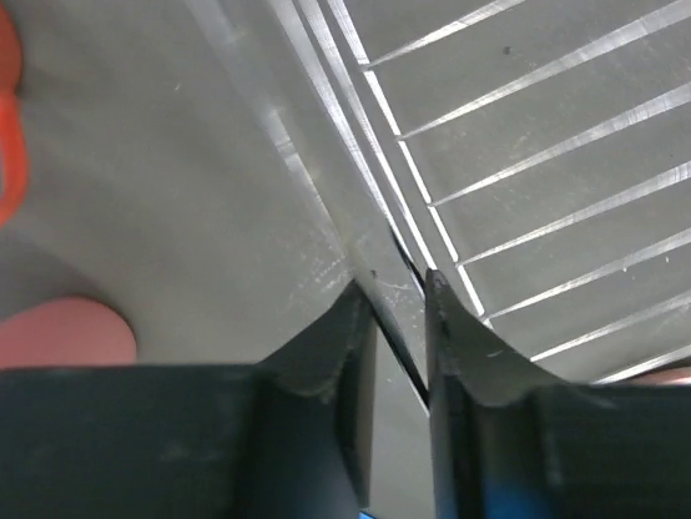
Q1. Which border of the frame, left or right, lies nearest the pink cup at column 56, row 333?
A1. left

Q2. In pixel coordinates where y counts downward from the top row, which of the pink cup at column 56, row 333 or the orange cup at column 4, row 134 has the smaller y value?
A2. the orange cup

